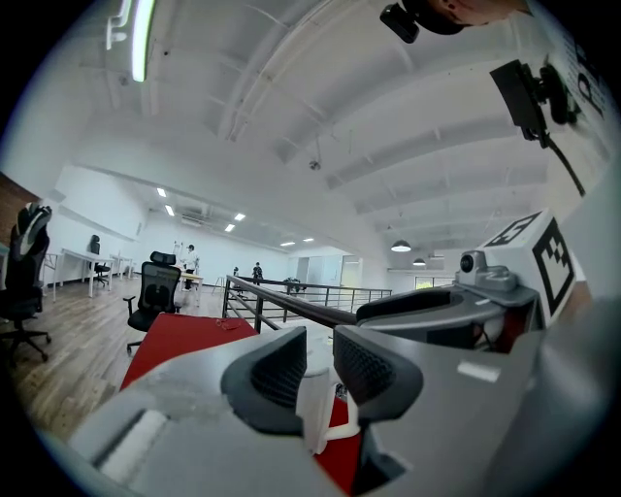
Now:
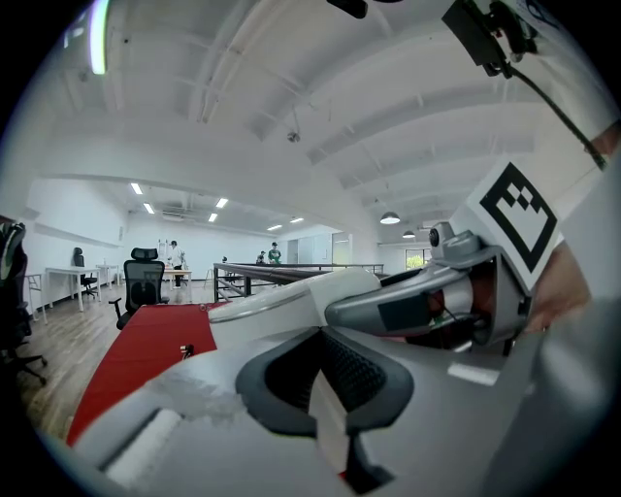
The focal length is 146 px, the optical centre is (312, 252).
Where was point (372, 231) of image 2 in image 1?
[382, 256]
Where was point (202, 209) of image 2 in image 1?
[220, 218]
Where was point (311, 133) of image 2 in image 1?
[331, 161]
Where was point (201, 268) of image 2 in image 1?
[211, 274]
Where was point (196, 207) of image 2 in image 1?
[215, 215]
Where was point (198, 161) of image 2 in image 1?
[223, 177]
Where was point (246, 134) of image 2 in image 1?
[270, 155]
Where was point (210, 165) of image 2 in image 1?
[234, 182]
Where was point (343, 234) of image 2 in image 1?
[353, 257]
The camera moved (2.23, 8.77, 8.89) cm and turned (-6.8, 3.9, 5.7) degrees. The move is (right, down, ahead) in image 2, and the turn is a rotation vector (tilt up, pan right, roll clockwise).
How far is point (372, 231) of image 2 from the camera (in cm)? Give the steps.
Match in image 1: (382, 256)
Lens distortion: small
Corrected for the turn = (382, 256) rotated by (6.8, -3.9, -5.7) degrees = (370, 232)
Parallax in x = 370 − 372 = -2 px, too small to triangulate
Estimated depth ≈ 561.6 cm
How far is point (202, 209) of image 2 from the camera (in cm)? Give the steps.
Match in image 1: (220, 218)
Lens distortion: too large to triangulate
Estimated depth ≈ 439.0 cm
